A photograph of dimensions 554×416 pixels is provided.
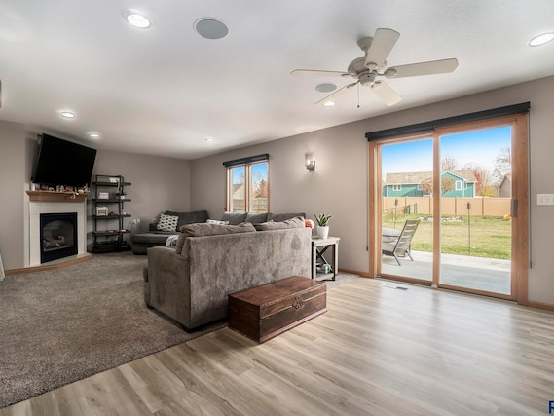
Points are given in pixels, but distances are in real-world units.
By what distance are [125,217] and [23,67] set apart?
15.6 ft

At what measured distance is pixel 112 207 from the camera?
22.6ft

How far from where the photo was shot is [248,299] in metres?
2.41

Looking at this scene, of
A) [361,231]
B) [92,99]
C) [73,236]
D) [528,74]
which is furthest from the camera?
[73,236]

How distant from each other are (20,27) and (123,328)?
8.64 feet

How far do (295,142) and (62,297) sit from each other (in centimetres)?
439

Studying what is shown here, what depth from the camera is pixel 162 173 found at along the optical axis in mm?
7696

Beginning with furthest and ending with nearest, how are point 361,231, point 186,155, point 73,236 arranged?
point 186,155
point 73,236
point 361,231

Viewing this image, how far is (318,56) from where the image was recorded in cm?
255

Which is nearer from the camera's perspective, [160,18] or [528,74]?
[160,18]

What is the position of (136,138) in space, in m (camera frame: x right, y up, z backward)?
(-2.92, 1.44, -5.69)

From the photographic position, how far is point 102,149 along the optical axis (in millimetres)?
6646

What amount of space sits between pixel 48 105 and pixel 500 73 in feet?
18.7

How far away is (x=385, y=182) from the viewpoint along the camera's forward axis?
437cm

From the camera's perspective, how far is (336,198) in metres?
4.80

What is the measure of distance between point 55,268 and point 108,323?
3348mm

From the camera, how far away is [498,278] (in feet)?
11.5

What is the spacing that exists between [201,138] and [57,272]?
11.5 feet

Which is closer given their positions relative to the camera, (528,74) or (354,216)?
(528,74)

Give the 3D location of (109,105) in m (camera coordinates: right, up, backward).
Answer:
(-2.35, 1.44, -3.85)

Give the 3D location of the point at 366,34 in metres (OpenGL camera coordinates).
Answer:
(0.73, 1.41, -2.20)

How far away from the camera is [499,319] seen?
2.72 metres

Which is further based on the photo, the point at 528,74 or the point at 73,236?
the point at 73,236
